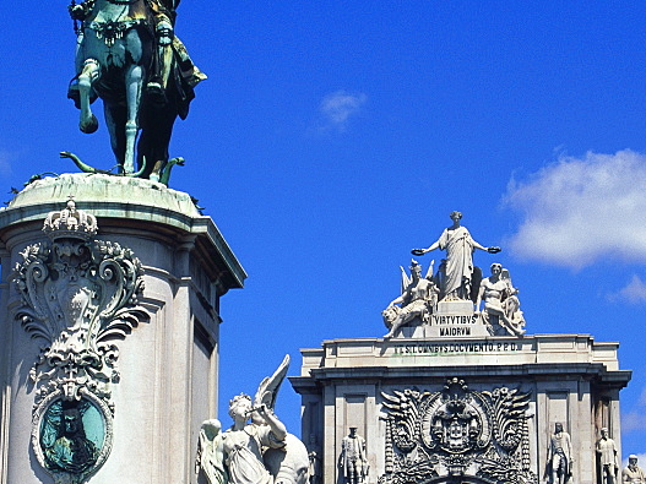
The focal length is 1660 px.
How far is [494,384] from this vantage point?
76202 mm

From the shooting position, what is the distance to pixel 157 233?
62.9 ft

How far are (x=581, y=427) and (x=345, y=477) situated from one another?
1087 centimetres

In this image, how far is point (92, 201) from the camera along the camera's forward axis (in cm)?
1890

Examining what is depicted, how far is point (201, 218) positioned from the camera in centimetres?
1955

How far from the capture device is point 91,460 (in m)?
18.3

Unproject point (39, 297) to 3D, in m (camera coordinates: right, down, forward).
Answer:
(-3.24, 0.63, 18.88)

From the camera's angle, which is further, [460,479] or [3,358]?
[460,479]

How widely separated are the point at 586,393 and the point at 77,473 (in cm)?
5888

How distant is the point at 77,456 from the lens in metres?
18.3

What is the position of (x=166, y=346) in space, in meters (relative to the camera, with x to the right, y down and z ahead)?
(-1.81, 1.20, 19.06)

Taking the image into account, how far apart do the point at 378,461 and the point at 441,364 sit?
5.37 metres

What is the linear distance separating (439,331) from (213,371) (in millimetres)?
57952

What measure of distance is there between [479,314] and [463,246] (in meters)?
3.60

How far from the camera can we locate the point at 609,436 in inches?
2999

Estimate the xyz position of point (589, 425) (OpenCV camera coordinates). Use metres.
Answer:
(11.96, 8.27, 74.94)

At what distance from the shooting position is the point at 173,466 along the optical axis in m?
18.8

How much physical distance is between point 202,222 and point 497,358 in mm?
57807

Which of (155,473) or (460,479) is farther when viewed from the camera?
(460,479)

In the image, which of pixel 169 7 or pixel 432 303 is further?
pixel 432 303

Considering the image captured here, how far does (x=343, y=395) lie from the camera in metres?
76.7
